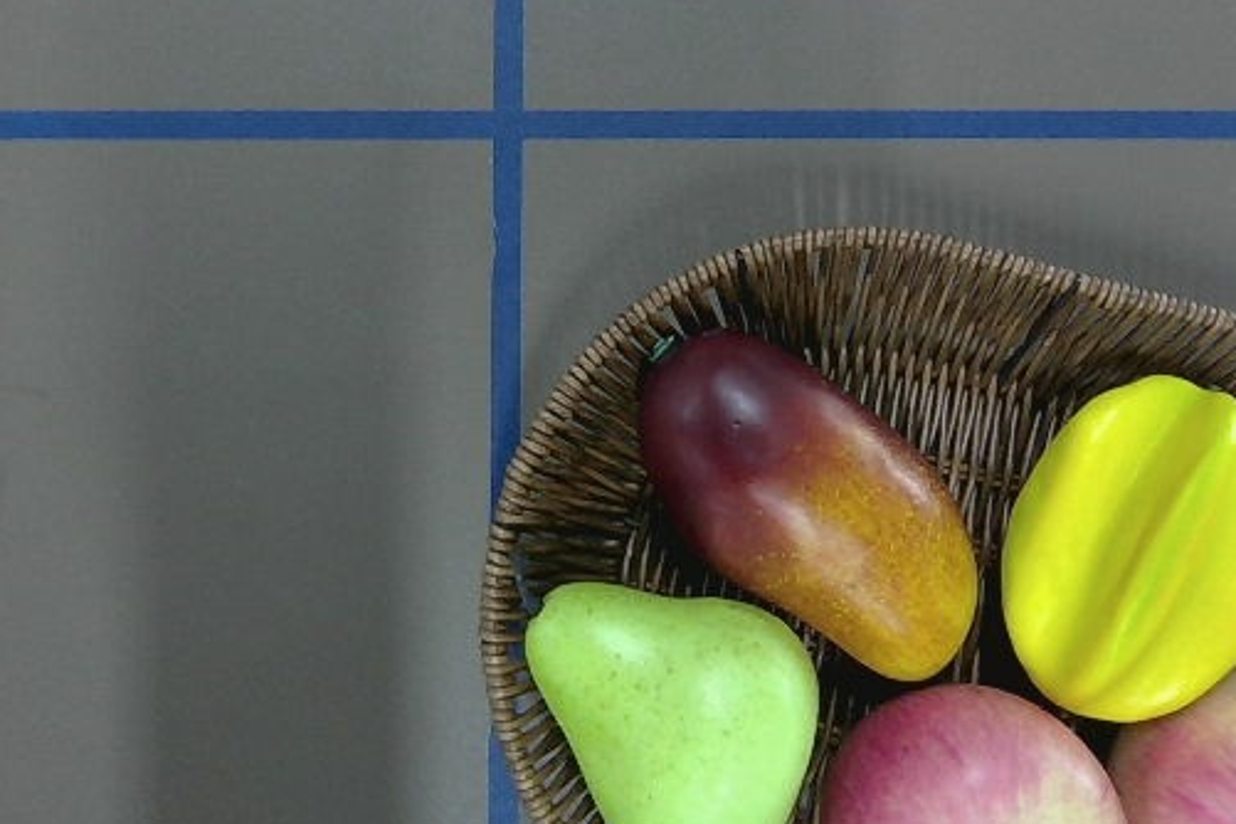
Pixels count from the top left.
(1) When the mango located at <807, 494> is pulled away from the star fruit located at <1145, 546>, which side of the mango located at <807, 494> goes last, left or right?
Solution: right
(2) From the camera's view, would pushing the pear located at <677, 716> on its right side make it slide toward the star fruit located at <1145, 546>?
Solution: no
